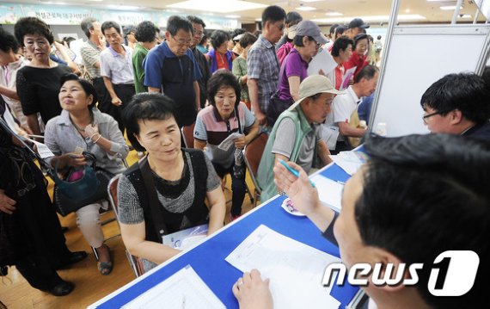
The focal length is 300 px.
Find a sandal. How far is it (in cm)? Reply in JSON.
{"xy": [105, 264], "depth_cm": 172.0}
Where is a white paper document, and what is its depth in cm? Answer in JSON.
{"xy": [328, 191], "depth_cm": 133.1}
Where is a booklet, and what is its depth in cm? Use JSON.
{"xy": [186, 237], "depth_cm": 125.7}
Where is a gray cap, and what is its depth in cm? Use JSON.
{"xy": [315, 88], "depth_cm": 149.4}
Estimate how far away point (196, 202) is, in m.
1.307
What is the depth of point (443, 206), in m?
0.531
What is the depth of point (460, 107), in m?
1.282
